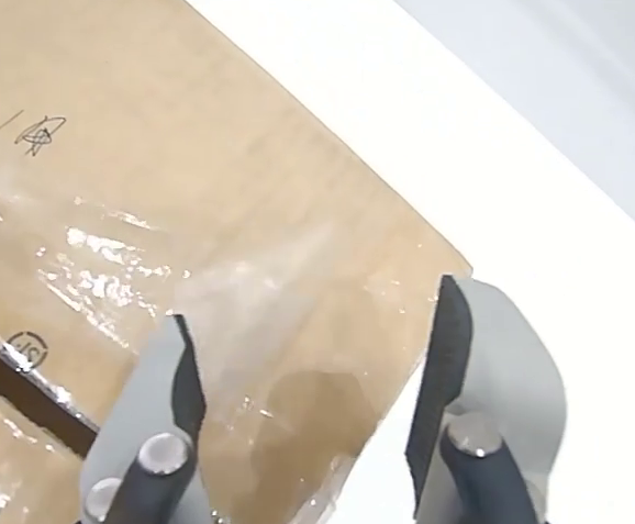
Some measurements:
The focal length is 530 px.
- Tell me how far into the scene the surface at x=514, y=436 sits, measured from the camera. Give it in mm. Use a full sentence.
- From where the picture was taken, the surface at x=514, y=436 is about 85 millimetres away.
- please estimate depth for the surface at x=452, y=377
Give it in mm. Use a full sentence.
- The distance from the camera to the surface at x=452, y=377 is 94 millimetres.
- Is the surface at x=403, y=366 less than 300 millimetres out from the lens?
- yes
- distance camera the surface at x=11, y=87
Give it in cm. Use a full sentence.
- The camera sees the surface at x=11, y=87 at a depth of 16.2 centimetres.
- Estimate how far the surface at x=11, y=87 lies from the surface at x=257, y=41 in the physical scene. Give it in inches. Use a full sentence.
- In the real scene, the surface at x=257, y=41 and the surface at x=11, y=87 are separated by 9.1 inches, point to point.
